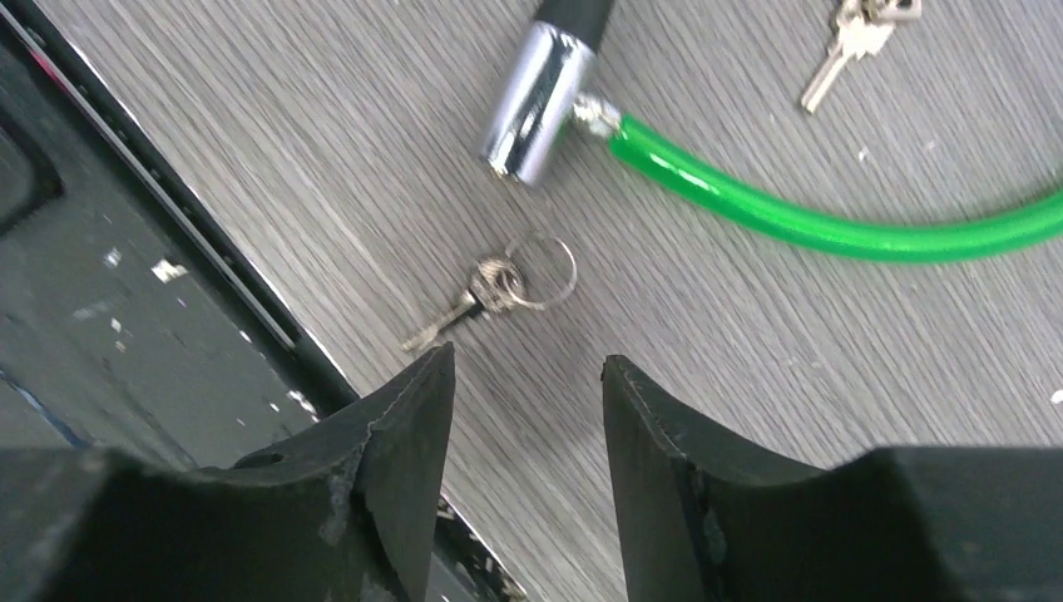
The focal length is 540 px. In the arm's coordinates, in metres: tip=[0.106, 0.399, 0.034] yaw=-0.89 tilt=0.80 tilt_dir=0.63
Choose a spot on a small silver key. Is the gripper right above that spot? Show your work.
Small silver key: at (861, 36)
Where the gripper would land: (520, 350)
Error right in the picture ≈ 0.104 m
Error up in the picture ≈ 0.098 m
Picture right, in the arm's axes = (cos(yaw), sin(yaw)) = (cos(-0.89), sin(-0.89)) = (0.629, -0.777)
Picture up, in the arm's axes = (-sin(yaw), cos(yaw)) = (0.777, 0.629)
Move = error right × picture right + error up × picture up = 0.104 × (0.629, -0.777) + 0.098 × (0.777, 0.629) = (0.142, -0.019) m
Goal = tip + move = (0.106, 0.399) + (0.142, -0.019) = (0.248, 0.380) m
Distance to move = √(0.142² + (-0.019)²) = 0.143 m
Lined up (within 0.02 m)? 0.143 ≥ 0.02, so no
